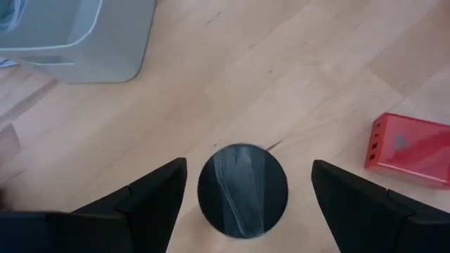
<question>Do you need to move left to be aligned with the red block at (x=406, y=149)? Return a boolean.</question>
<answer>false</answer>
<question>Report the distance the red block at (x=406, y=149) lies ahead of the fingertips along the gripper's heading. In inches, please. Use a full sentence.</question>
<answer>The remaining forward travel before the fingers are even with the red block at (x=406, y=149) is 2.3 inches.</answer>
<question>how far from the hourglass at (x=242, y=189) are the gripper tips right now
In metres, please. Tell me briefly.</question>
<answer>The hourglass at (x=242, y=189) lies roughly 0.012 metres from the fingertips.</answer>
